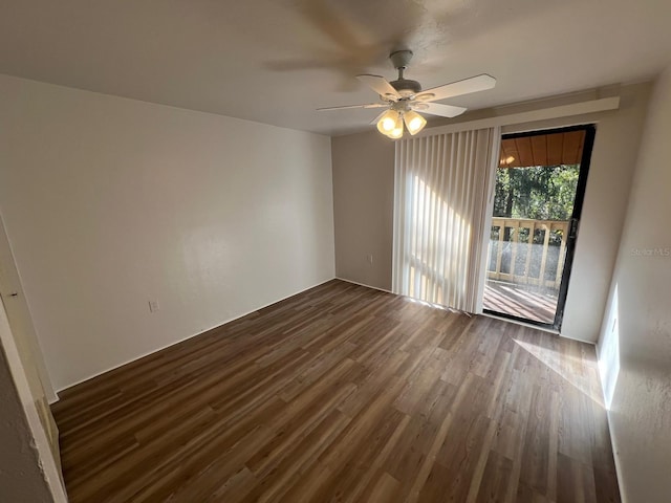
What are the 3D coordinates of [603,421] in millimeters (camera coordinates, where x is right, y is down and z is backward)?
(1763, 1121, -1793)

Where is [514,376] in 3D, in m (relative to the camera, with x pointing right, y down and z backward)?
(1.46, 1.02, -2.22)

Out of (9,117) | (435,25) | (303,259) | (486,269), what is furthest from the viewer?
(303,259)

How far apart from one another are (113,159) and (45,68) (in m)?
0.68

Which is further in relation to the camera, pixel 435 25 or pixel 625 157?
pixel 625 157

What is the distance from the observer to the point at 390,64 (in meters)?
1.75

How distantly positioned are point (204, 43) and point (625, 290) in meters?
3.15

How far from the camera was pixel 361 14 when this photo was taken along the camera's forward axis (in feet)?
4.13

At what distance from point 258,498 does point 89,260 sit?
7.11ft

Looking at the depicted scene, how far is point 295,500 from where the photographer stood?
4.57ft

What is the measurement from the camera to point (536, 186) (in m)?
2.79

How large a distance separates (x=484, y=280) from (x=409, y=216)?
118cm

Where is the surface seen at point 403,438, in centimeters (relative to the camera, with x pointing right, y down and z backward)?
(42, 117, -171)

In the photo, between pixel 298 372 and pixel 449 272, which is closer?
pixel 298 372

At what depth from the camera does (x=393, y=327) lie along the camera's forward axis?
9.87ft

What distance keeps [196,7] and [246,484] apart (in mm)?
2348

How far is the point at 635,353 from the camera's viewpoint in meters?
1.50

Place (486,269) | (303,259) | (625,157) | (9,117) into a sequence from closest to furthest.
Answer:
1. (9,117)
2. (625,157)
3. (486,269)
4. (303,259)

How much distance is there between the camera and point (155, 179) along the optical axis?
2.51 meters

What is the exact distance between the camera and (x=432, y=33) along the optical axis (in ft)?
4.64

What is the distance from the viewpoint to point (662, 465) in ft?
3.48

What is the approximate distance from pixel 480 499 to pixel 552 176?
275 centimetres
